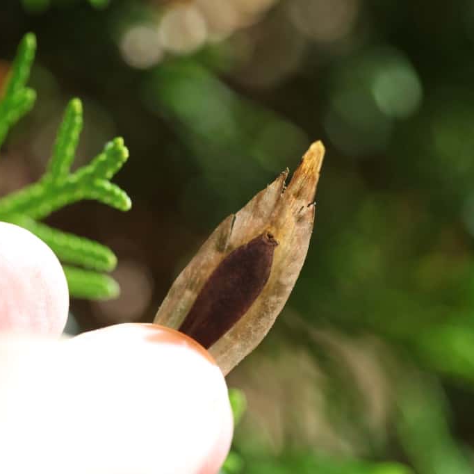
the dried seed pod @ (x=244, y=267) measured width (cm):
0.7
